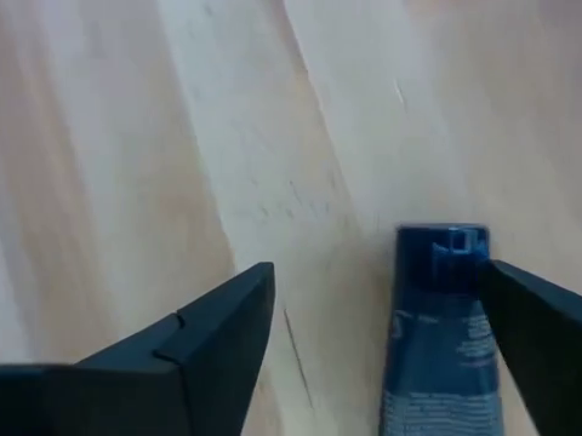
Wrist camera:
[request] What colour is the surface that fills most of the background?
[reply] Light tan or beige
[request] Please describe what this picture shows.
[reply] A close, blurry view of a pale wood-like surface with a dark blue, roughly rectangular object lying on it, and two dark gripper fingers reaching in from the lower edges.
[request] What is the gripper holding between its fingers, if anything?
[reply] Nothing that can be seen
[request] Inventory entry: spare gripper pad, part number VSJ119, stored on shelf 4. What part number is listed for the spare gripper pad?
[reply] VSJ119
[request] Please estimate the fingertips' distance from the spot at column 435, row 327.
[reply] 1.9 cm
